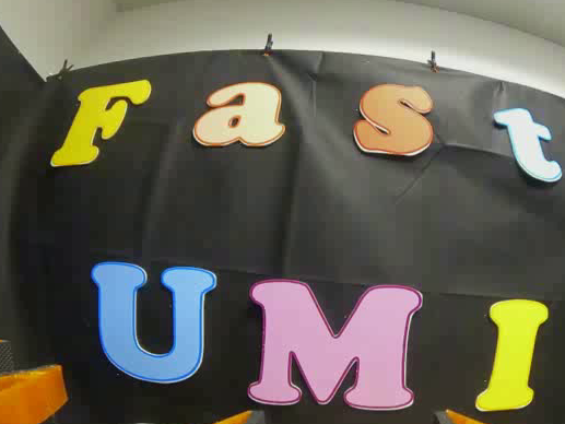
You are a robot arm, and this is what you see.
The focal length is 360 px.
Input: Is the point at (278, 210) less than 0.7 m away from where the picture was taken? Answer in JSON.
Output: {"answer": false}
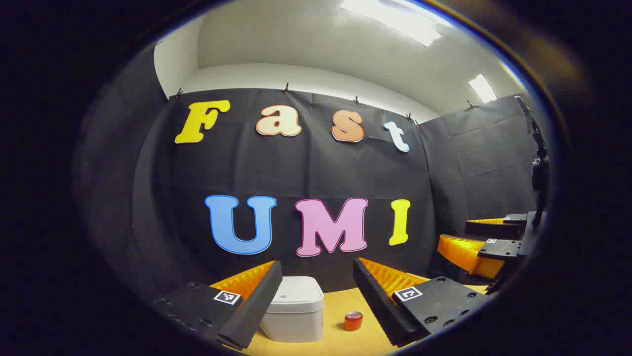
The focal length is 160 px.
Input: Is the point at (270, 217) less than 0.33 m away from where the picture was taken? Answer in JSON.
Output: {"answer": false}
